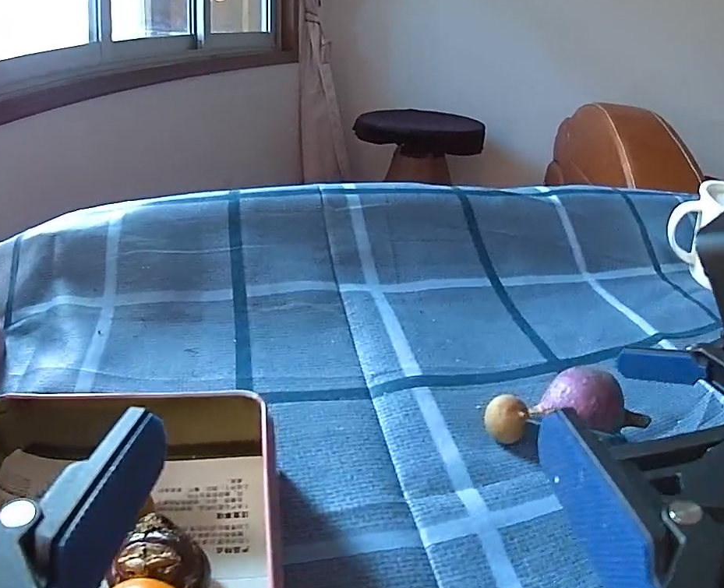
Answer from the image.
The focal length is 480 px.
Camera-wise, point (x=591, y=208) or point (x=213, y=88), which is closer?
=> point (x=591, y=208)
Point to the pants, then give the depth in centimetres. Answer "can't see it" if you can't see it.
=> can't see it
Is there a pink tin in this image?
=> yes
